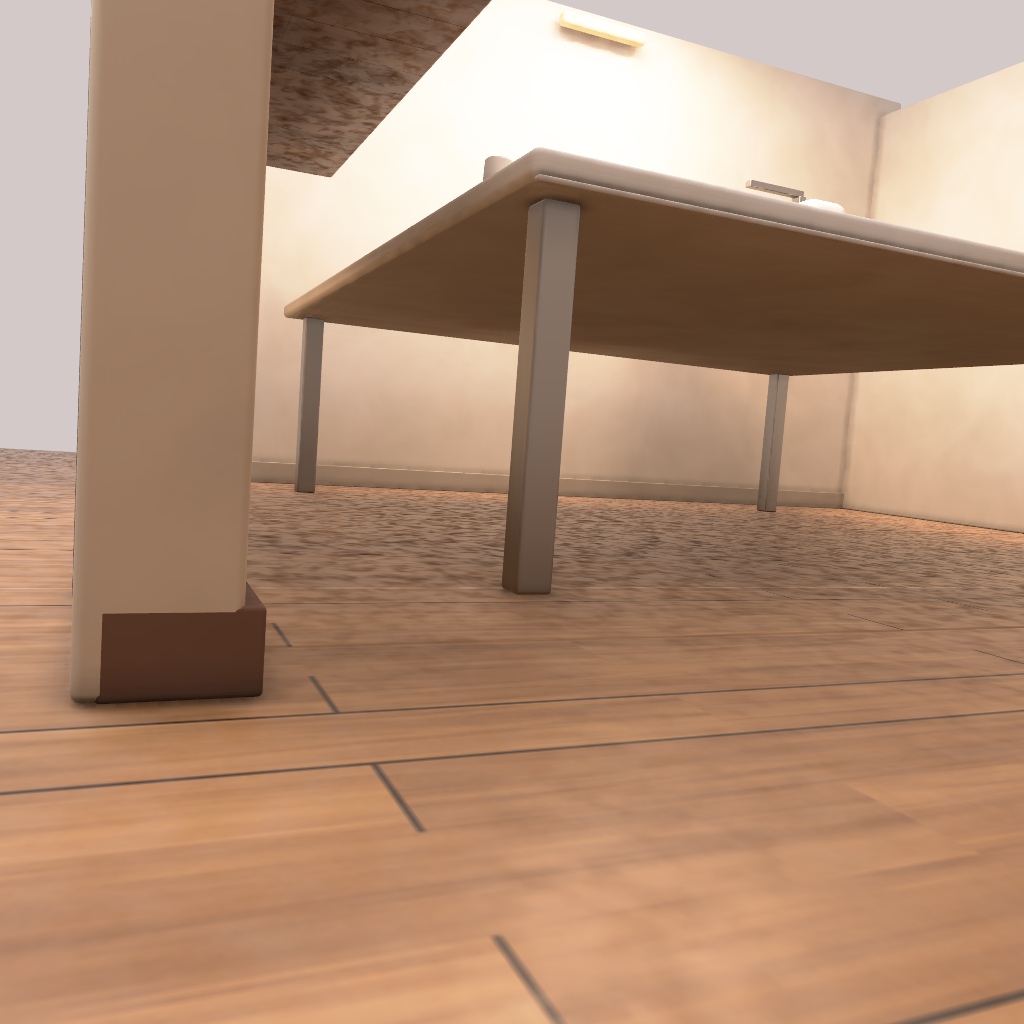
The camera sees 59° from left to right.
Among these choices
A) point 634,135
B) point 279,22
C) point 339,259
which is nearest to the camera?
point 279,22

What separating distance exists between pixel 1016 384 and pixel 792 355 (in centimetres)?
141.7

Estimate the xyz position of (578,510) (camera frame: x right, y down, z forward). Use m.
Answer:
(0.266, -0.006, 3.586)

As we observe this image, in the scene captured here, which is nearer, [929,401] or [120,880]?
[120,880]

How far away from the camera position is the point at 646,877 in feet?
1.853

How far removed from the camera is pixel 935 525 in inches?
168.42

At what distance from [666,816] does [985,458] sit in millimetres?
4280

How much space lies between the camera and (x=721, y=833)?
638 millimetres

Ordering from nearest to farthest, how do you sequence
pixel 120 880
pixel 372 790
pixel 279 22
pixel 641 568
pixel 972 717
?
pixel 120 880
pixel 372 790
pixel 972 717
pixel 279 22
pixel 641 568

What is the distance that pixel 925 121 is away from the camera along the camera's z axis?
471.4 centimetres

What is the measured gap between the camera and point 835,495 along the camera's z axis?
5131 mm

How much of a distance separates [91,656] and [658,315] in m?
2.205

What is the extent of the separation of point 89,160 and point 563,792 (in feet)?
2.167

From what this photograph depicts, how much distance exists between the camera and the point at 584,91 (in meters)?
4.280

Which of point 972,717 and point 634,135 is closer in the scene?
point 972,717

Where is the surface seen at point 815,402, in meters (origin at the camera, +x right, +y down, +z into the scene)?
(1.701, -0.614, 5.029)

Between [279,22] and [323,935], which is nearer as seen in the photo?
[323,935]

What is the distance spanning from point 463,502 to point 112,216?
280.2 cm

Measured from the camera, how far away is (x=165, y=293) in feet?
2.628

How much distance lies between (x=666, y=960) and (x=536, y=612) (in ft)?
3.067

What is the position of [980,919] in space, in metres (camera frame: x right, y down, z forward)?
(0.283, 0.246, 0.542)

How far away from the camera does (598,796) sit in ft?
2.261

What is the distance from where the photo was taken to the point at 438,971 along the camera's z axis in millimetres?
450
